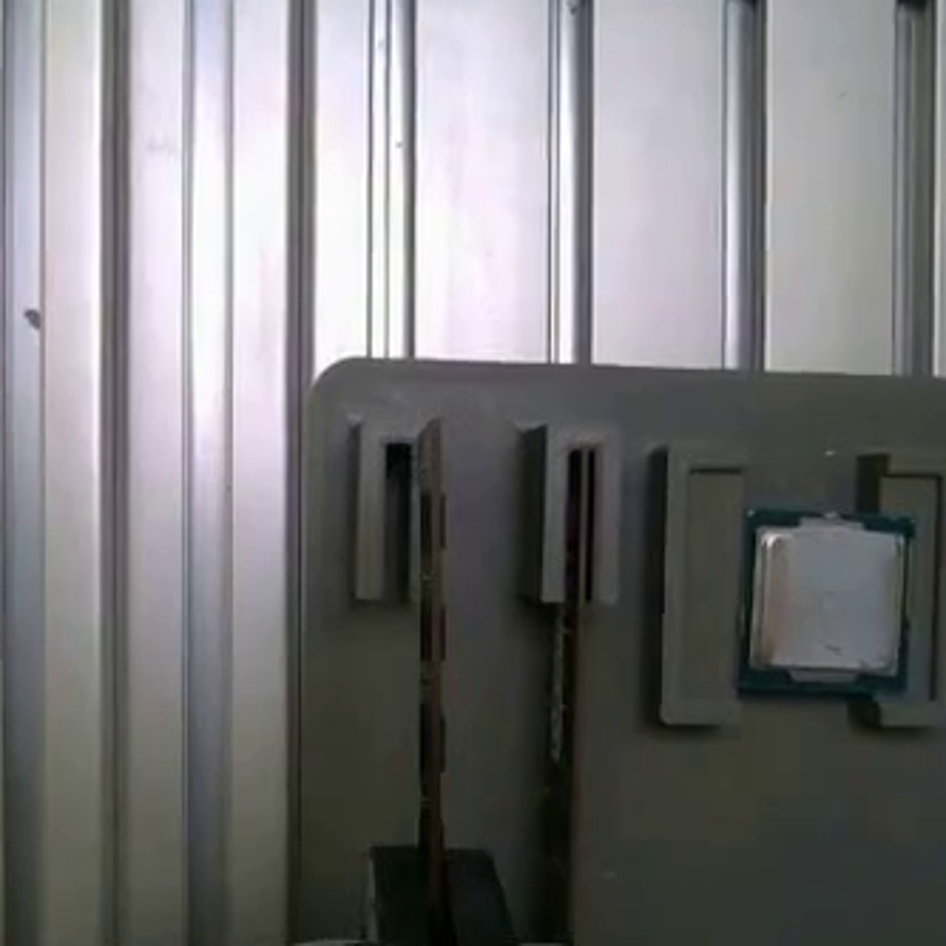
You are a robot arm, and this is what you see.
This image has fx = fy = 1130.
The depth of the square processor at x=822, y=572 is 22.8 centimetres.
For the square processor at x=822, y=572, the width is 3.4 centimetres.
